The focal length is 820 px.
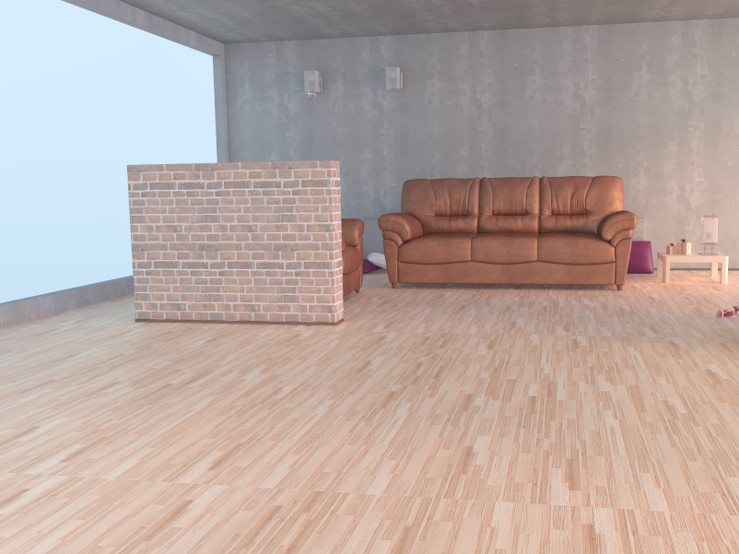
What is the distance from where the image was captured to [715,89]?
798 cm

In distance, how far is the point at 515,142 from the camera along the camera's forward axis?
27.8 feet

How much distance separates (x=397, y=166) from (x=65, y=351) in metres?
4.89

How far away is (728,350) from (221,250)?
3156mm

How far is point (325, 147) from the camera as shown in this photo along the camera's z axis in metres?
8.95

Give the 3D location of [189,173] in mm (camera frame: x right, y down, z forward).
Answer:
(-1179, -676, 5422)

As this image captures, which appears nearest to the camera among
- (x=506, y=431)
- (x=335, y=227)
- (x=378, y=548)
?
(x=378, y=548)

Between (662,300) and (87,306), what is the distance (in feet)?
14.5

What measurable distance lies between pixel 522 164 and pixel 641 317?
3452 millimetres

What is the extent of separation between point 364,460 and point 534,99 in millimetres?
6452

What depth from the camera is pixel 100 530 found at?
7.10 feet

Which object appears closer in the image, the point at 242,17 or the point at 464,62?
the point at 242,17

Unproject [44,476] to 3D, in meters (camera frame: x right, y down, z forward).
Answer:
(-1.02, 0.63, 2.60)

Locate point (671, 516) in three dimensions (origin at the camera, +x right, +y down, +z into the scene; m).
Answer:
(0.81, 0.64, 2.14)

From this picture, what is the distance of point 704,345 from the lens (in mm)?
4403

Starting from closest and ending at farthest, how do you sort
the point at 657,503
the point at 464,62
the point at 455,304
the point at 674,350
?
the point at 657,503, the point at 674,350, the point at 455,304, the point at 464,62

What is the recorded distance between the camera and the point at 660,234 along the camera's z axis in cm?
824

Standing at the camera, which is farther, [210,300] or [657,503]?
[210,300]

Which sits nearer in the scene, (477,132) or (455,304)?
(455,304)

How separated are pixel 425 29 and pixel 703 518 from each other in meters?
7.01

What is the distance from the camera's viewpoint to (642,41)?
8.09 metres

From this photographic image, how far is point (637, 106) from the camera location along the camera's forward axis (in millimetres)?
8162

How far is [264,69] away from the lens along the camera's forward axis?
901cm
